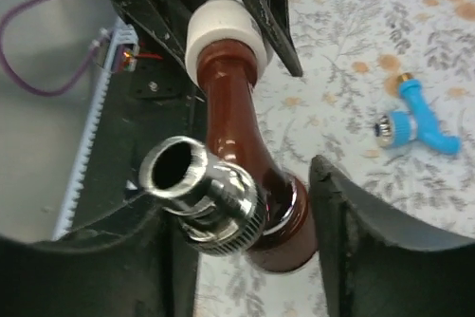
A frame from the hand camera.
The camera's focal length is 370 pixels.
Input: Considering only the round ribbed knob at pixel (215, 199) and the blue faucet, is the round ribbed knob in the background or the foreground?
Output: the foreground
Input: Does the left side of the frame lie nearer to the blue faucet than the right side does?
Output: no
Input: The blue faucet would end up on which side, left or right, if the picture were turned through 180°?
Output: left
